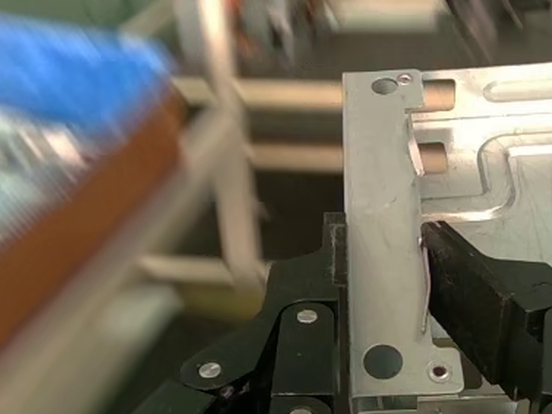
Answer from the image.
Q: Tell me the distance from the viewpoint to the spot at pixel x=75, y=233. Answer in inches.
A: About 13.5 inches from the camera.
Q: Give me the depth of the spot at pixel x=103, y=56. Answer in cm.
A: 47.5 centimetres from the camera.
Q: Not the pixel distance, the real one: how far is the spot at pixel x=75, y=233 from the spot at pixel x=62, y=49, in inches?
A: Roughly 7.8 inches in a straight line.
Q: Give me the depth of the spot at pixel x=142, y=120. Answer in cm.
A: Roughly 38.1 centimetres.
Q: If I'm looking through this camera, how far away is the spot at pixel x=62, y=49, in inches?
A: It's roughly 19.1 inches from the lens.
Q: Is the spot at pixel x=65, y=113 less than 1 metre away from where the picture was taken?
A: yes
